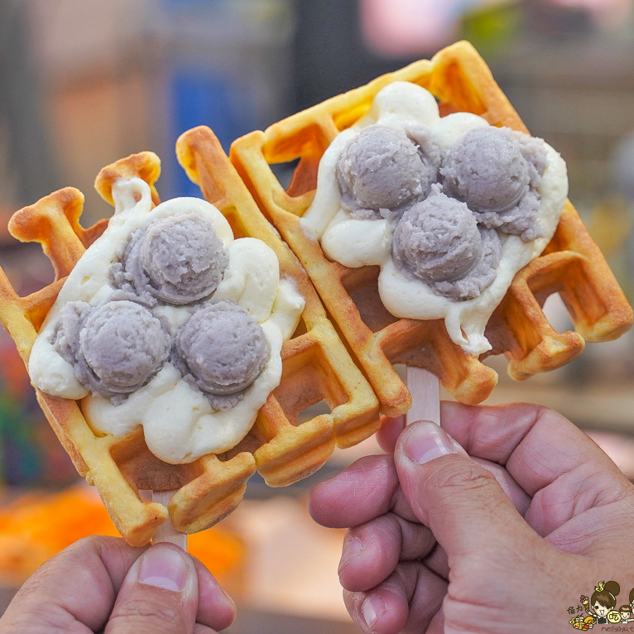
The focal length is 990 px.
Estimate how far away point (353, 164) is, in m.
0.283
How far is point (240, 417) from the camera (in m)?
0.281
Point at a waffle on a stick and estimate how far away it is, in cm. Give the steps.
Location: (280, 407)
Opposite edges: (39, 202), (294, 480)
Size in pixels = sqrt((294 - 39)**2 + (480 - 202)**2) = 377 px
True size ~ 11.0 cm
Depth = focal length * true size / size in pixels = 990 * 11.0 / 377 = 28.9 cm
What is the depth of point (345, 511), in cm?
33.2
